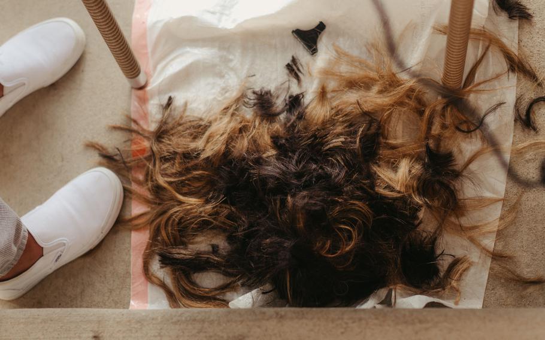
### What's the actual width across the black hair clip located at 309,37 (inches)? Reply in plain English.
The breadth of the black hair clip located at 309,37 is about 1.9 in.

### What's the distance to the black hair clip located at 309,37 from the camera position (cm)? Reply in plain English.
The black hair clip located at 309,37 has a depth from the camera of 117.1 cm.

